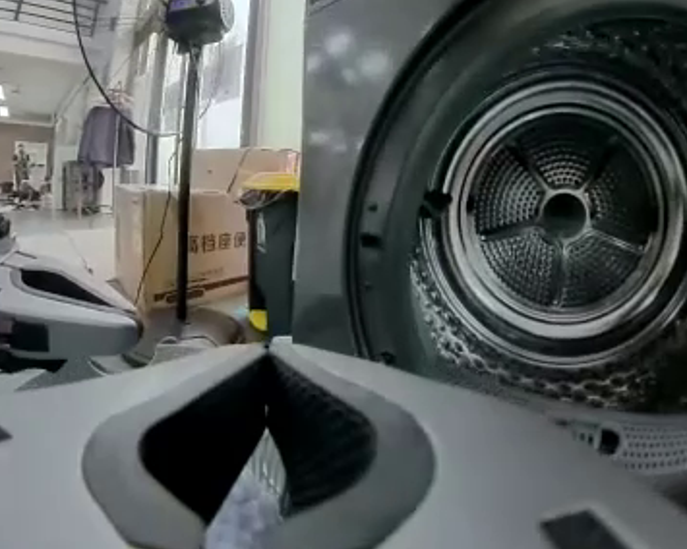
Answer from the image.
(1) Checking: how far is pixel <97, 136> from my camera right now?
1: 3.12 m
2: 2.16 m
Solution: 2
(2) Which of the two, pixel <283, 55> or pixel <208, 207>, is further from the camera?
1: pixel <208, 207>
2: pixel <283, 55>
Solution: 2
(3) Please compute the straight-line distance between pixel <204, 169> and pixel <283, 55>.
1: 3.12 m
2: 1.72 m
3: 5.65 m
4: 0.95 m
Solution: 4
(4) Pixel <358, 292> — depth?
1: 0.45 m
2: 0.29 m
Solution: 2
